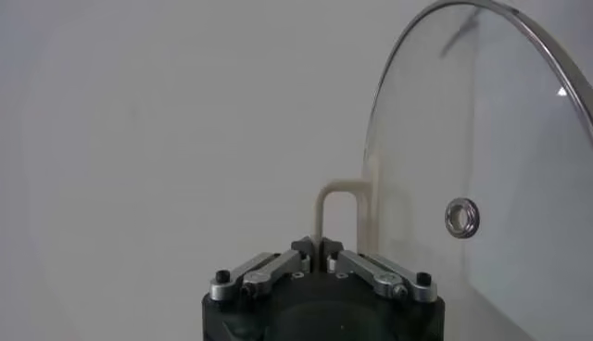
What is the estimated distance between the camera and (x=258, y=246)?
0.542m

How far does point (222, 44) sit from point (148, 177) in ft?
0.885

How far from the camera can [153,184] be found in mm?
548

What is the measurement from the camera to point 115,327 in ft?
1.863

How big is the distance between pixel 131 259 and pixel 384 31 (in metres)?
0.612

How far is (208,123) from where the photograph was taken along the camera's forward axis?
0.535 metres

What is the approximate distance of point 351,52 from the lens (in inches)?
20.72

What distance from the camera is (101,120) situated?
0.547 meters

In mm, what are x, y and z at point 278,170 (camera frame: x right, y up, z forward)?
(-35, 2, 535)

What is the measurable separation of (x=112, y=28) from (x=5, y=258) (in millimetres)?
476

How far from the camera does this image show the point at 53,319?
22.61 inches

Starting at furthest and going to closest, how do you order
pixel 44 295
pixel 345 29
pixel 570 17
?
pixel 44 295 → pixel 345 29 → pixel 570 17

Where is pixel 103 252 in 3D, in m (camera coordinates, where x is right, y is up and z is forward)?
(-0.362, -0.149, 0.561)

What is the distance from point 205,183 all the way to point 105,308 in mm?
310

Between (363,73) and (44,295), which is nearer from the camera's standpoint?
(363,73)

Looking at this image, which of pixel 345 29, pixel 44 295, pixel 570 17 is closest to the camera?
pixel 570 17

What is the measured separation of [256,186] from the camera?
53.6 centimetres

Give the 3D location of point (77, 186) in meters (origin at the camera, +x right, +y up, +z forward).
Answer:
(-0.406, -0.027, 0.555)

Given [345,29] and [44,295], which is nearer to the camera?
[345,29]

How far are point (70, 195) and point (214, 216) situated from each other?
10.80 inches

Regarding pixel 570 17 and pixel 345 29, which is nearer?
pixel 570 17

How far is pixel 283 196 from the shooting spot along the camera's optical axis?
0.537 metres

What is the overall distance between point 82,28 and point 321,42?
16.67 inches
